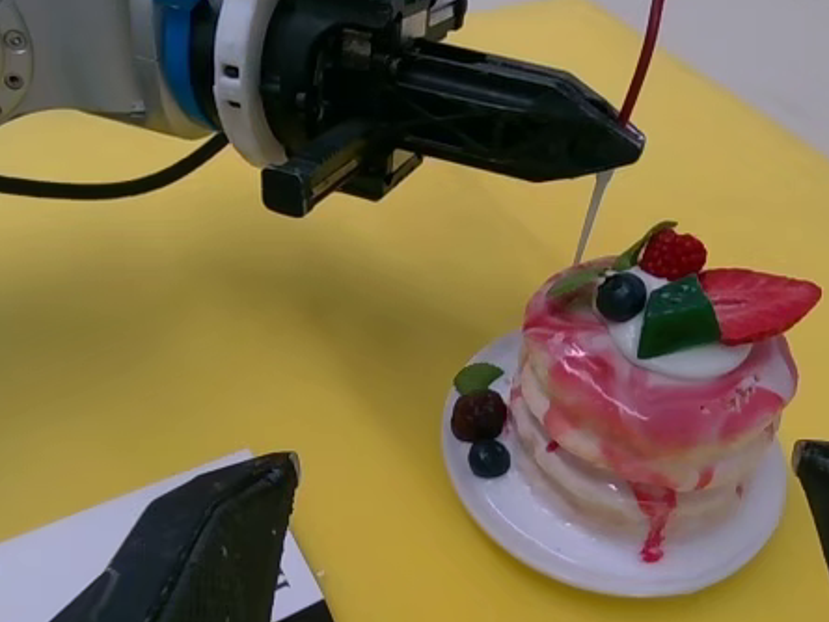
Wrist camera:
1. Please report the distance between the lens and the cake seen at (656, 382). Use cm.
The camera is 20.1 cm from the cake seen at (656, 382).
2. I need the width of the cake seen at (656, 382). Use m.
Just about 0.082 m.
